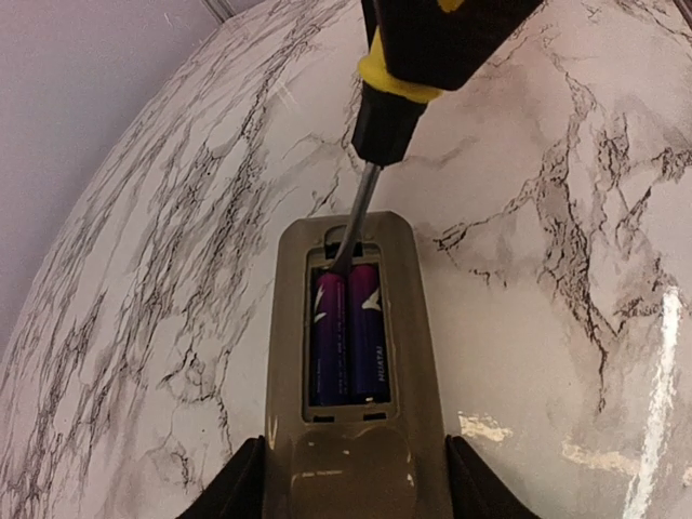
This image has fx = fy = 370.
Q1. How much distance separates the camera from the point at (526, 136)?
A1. About 14.0cm

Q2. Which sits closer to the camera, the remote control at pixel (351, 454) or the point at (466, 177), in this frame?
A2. The remote control at pixel (351, 454)

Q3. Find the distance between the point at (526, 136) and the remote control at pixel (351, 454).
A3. About 14.0cm

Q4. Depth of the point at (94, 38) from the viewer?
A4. About 43.3cm

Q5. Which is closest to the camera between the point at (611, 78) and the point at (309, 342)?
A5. The point at (309, 342)

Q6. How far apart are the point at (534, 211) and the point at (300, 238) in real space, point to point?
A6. About 8.6cm

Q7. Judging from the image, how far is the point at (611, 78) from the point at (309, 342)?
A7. About 18.4cm

